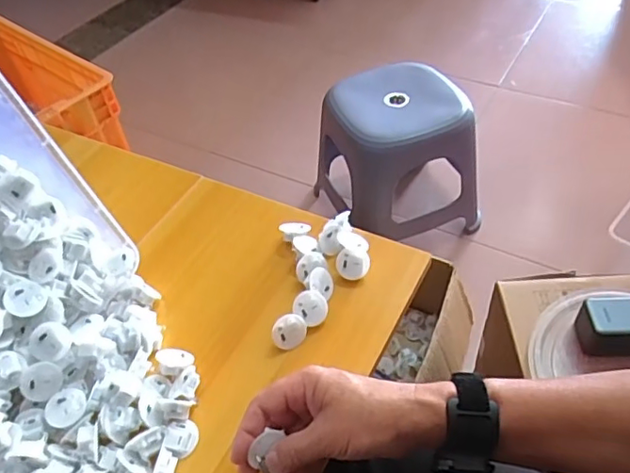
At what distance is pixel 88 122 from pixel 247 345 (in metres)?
0.83

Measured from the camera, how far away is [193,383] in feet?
1.61

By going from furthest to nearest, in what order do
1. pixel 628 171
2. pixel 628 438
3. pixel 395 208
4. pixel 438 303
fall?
pixel 628 171 > pixel 395 208 > pixel 438 303 > pixel 628 438

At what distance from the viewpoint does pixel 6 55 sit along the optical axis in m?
1.42

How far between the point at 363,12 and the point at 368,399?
1.60 meters

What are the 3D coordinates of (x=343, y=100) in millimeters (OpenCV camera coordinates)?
(54, -260, 1078)

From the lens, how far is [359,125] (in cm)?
103.7

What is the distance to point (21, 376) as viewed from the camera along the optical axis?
472mm

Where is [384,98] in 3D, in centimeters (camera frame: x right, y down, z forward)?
(13.6, -26.9, 110.3)

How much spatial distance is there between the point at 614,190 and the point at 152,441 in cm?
144.6

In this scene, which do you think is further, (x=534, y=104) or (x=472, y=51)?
(x=472, y=51)

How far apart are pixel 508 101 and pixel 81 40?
1353mm

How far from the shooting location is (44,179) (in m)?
0.54

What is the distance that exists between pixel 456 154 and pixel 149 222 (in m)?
0.63

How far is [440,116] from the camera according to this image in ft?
3.43

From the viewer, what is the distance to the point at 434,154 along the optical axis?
1066mm

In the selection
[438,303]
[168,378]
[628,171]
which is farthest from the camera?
[628,171]

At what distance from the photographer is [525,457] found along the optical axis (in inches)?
15.77

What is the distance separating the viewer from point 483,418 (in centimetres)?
39.5

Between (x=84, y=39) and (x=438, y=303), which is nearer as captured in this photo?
(x=438, y=303)

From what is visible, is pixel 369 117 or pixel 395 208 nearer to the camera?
pixel 369 117

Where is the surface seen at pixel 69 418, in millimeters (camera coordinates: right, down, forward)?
(-202, 150, 466)

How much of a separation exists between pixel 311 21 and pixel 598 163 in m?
0.92
